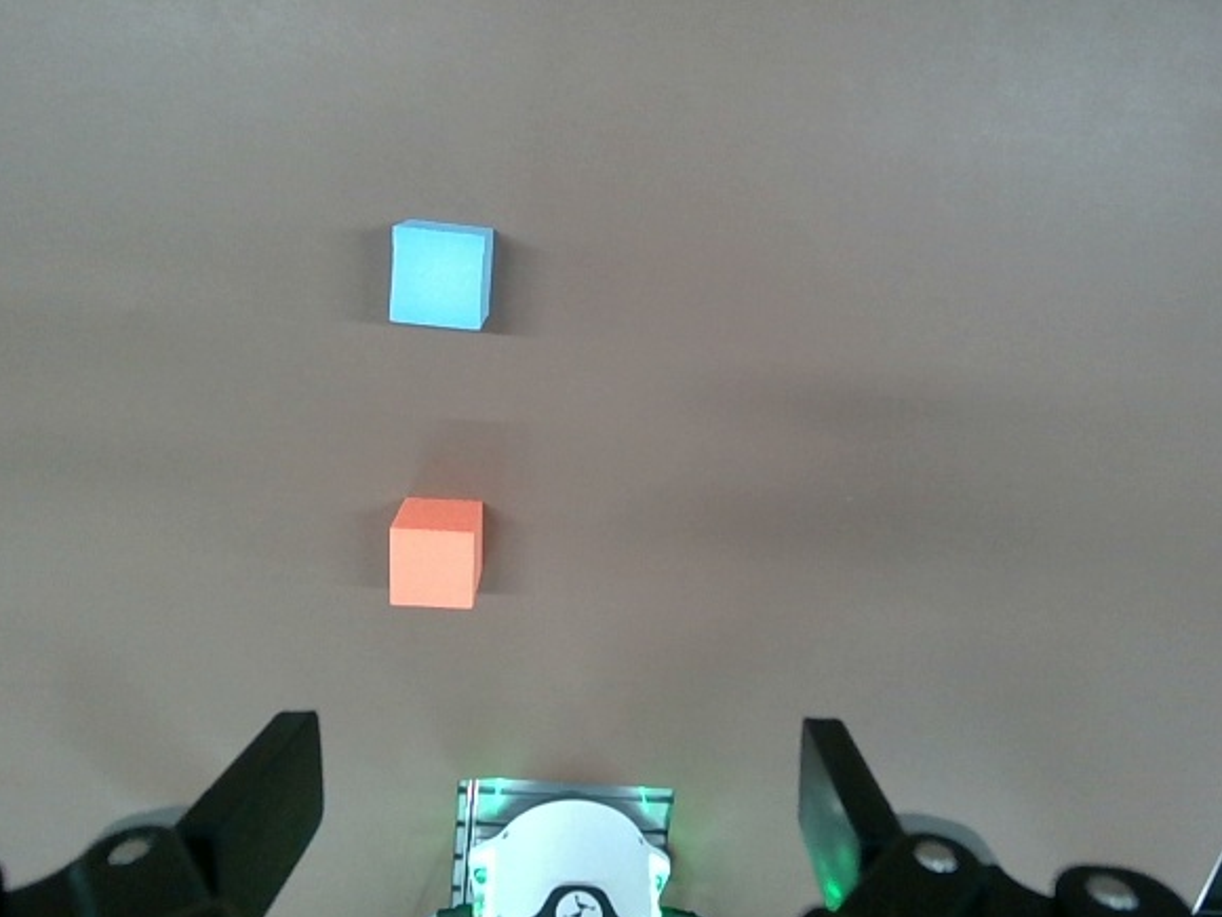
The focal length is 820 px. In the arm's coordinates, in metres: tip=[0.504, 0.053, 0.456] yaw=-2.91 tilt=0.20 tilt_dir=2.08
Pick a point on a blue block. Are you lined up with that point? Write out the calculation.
Blue block: at (441, 260)
Where the gripper would land: (567, 330)
Gap right in the image: about -0.079 m
Gap up in the image: about 0.058 m
Image right, in the arm's axes = (cos(yaw), sin(yaw)) = (cos(-2.91), sin(-2.91)) = (-0.973, -0.230)
Image up, in the arm's axes = (-sin(yaw), cos(yaw)) = (0.230, -0.973)
Move = gap right * image right + gap up * image up = -0.079 * (-0.973, -0.230) + 0.058 * (0.230, -0.973) = (0.090, -0.038) m
Goal = tip + move = (0.504, 0.053) + (0.090, -0.038) = (0.594, 0.015) m
Distance to move = sqrt(0.090^2 + (-0.038)^2) = 0.098 m
Lined up (within 0.02 m)? 0.098 >= 0.02, so no
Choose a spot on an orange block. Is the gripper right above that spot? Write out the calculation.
Orange block: at (437, 534)
Where the gripper would land: (567, 330)
Gap right in the image: about -0.097 m
Gap up in the image: about -0.135 m
Image right, in the arm's axes = (cos(yaw), sin(yaw)) = (cos(-2.91), sin(-2.91)) = (-0.973, -0.230)
Image up, in the arm's axes = (-sin(yaw), cos(yaw)) = (0.230, -0.973)
Move = gap right * image right + gap up * image up = -0.097 * (-0.973, -0.230) + (-0.135) * (0.230, -0.973) = (0.063, 0.154) m
Goal = tip + move = (0.504, 0.053) + (0.063, 0.154) = (0.567, 0.207) m
Distance to move = sqrt(0.063^2 + 0.154^2) = 0.166 m
Lined up (within 0.02 m)? 0.166 >= 0.02, so no
